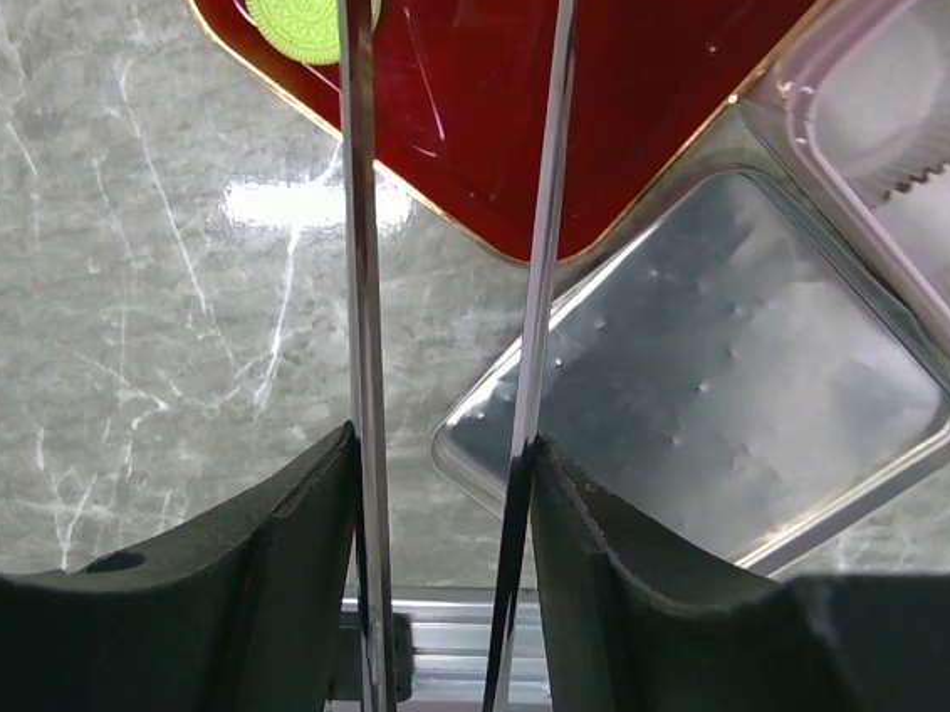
Does the part of the glossy red lacquer tray near 677,34 fall inside the right half of the frame?
Yes

For the slowest grab of the glossy red lacquer tray near 677,34, should the gripper parked at the right or left edge of the picture be used?
Left

